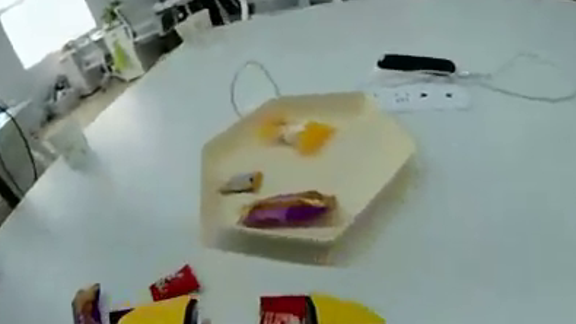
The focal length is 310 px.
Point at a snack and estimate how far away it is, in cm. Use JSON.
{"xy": [306, 207], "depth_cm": 23.7}
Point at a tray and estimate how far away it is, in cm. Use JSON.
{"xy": [371, 149], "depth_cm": 28.3}
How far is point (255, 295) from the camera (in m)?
0.216
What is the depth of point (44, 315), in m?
0.250
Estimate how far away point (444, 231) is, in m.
0.199
